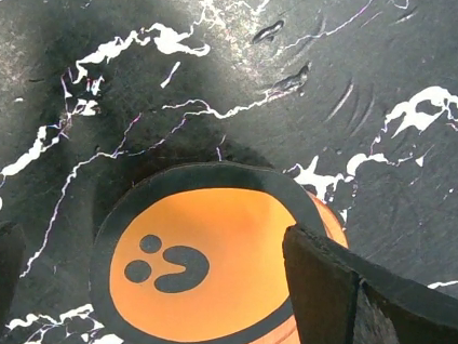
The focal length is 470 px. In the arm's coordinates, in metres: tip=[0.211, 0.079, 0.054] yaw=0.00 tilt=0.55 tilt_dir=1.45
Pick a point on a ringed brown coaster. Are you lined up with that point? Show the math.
Ringed brown coaster: pixel (188, 269)
Going straight down, the gripper lands at: (150, 232)
Error right in the image ≈ 0.012 m
Error up in the image ≈ -0.012 m
Image right, in the arm's axes = (cos(yaw), sin(yaw)) = (cos(0.00), sin(0.00)) = (1.000, 0.000)
Image up, in the arm's axes = (-sin(yaw), cos(yaw)) = (0.000, 1.000)
Move = error right × image right + error up × image up = 0.012 × (1.000, 0.000) + (-0.012) × (0.000, 1.000) = (0.012, -0.012) m
Goal = tip + move = (0.211, 0.079) + (0.012, -0.012) = (0.223, 0.067) m
Length of the move = √(0.012² + (-0.012)²) = 0.017 m
Lined up (within 0.02 m)? 0.017 < 0.02, so yes
